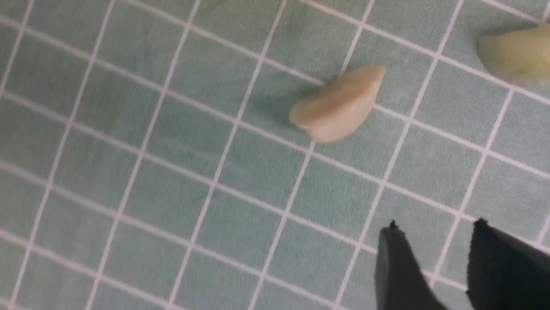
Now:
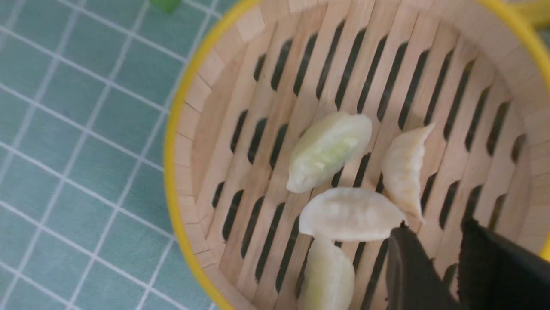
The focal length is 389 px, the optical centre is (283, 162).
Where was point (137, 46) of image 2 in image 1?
out of view
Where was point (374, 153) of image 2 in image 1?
out of view
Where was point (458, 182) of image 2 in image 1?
out of view
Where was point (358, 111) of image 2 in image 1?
out of view
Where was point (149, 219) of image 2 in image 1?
out of view
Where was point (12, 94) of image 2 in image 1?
out of view
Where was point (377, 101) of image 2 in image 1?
out of view
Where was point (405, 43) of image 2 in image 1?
out of view
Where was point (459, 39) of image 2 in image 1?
out of view
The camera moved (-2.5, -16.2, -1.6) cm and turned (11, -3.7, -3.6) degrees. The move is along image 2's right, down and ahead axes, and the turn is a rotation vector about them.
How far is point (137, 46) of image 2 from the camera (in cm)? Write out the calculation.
In image 1: out of view, so can't triangulate
Depth by eye ≈ 29.5 cm
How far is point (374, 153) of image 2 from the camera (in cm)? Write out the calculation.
In image 1: out of view, so can't triangulate
Depth by eye ≈ 24.9 cm
